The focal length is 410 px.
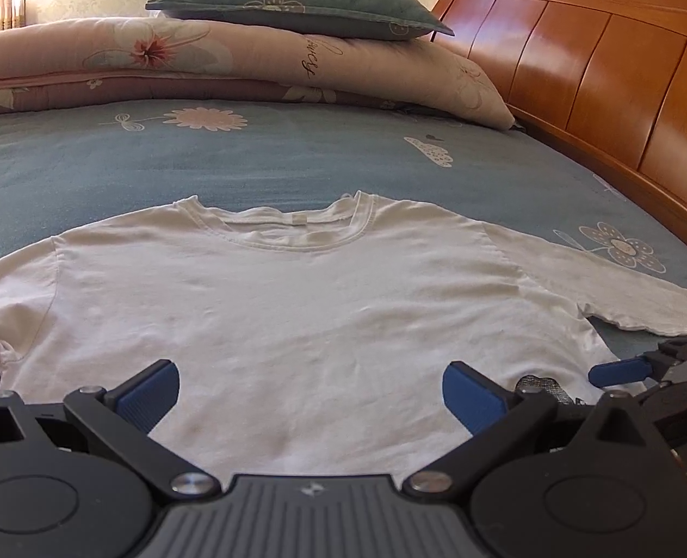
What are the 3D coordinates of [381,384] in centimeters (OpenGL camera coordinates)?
(2.4, -6.6, -24.8)

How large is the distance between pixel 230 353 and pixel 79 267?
5.82 inches

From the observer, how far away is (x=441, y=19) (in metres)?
1.40

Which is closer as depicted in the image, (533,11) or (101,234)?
(101,234)

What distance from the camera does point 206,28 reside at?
67.5 centimetres

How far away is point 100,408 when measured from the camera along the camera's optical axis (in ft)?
0.26

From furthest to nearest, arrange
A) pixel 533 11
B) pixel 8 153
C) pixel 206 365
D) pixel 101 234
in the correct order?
pixel 533 11 > pixel 8 153 > pixel 101 234 > pixel 206 365

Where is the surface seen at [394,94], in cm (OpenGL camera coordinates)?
(12.5, 42.8, -87.2)

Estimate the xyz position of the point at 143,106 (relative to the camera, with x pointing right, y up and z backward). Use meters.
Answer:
(-0.380, 0.333, -0.662)

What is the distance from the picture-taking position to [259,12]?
2.495 feet

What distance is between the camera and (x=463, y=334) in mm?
298

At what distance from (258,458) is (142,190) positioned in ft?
1.04

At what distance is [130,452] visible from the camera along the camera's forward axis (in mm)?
66

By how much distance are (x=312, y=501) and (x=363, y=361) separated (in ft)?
0.67

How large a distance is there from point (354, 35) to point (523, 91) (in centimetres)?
56.8

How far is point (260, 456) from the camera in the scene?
0.19 meters

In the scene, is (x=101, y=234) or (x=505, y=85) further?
(x=505, y=85)

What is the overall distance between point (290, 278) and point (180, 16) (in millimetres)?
798

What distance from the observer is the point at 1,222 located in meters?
0.29

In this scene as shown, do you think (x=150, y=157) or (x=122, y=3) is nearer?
(x=150, y=157)

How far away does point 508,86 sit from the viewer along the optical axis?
3.635 feet

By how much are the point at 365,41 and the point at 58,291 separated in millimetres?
876

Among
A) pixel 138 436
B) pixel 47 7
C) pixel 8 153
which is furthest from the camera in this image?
pixel 47 7
